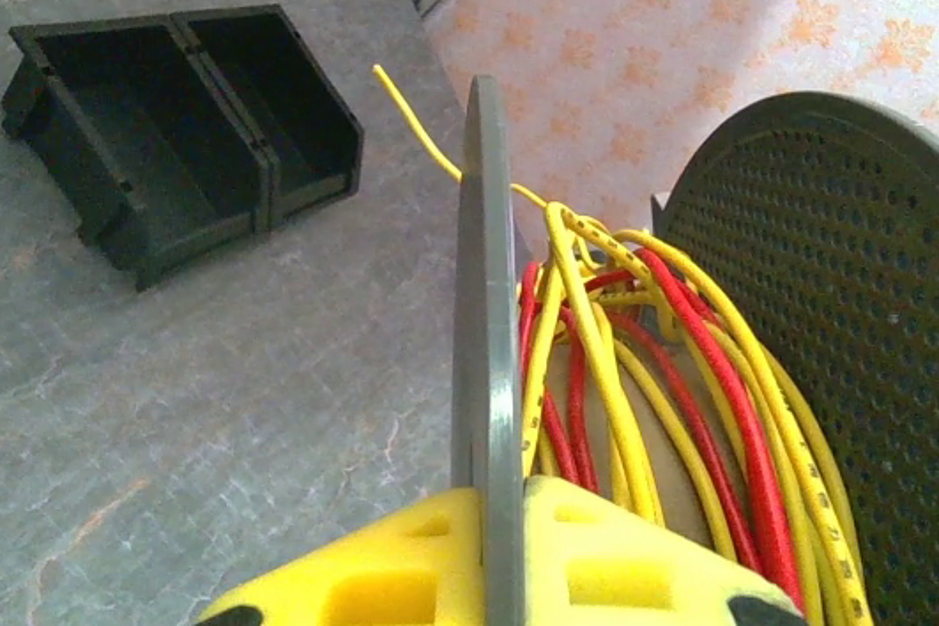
1. Which thirds line would the perforated flange have to cross the centre of the frame to reach: left or right?
Left
2. To centre the perforated flange, which direction would be counterproductive to pan, left or right?
Left
